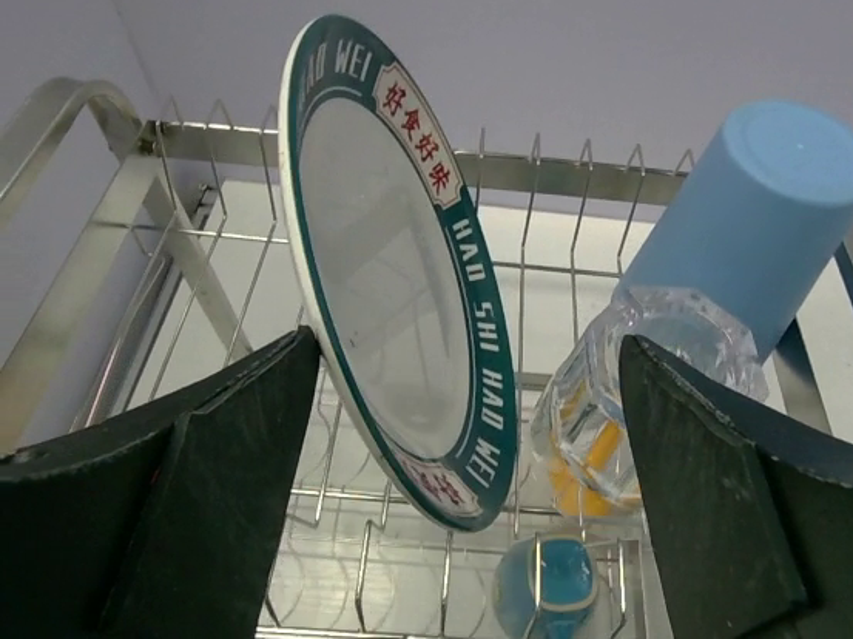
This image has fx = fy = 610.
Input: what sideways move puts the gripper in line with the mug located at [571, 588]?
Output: Right: 6.1 cm
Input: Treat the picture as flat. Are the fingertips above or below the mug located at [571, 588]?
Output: Above
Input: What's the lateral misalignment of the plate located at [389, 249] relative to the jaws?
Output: Left: 3.9 cm
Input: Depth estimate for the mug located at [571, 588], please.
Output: Approx. 41.6 cm
